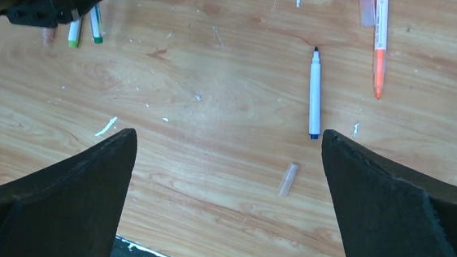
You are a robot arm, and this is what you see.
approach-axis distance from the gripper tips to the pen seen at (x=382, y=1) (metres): 0.17
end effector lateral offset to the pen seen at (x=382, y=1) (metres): right by 0.15
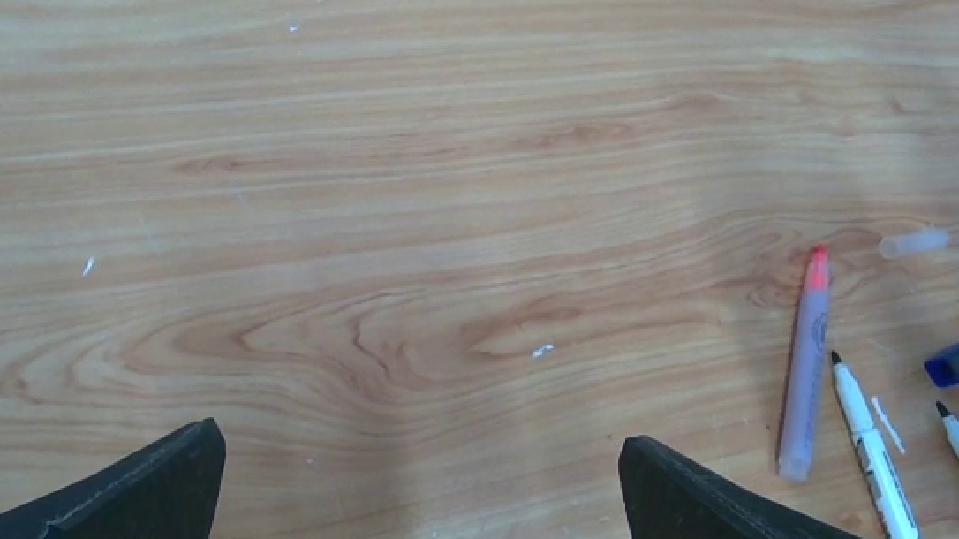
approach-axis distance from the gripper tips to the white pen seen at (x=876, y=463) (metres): 0.07
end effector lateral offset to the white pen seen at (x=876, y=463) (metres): right by 0.18
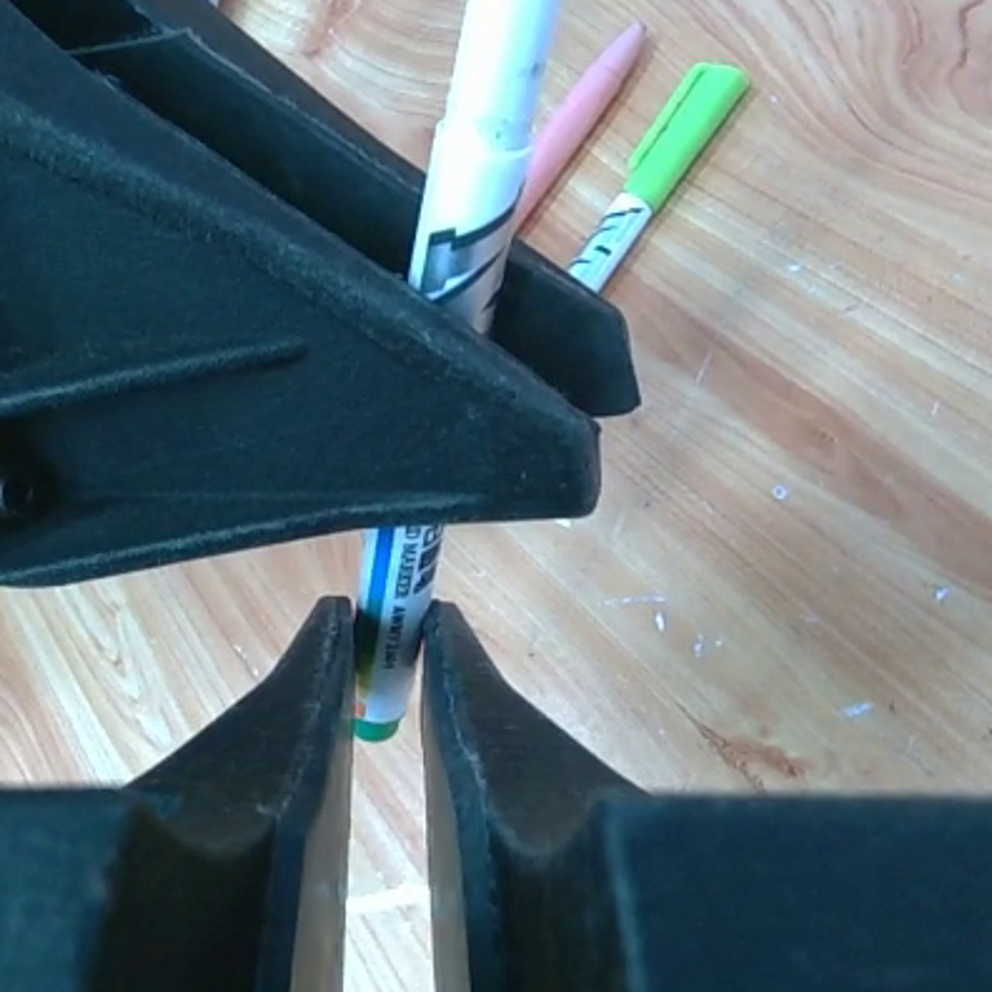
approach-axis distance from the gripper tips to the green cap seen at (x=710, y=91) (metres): 0.16
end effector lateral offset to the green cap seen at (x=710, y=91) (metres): right by 0.09
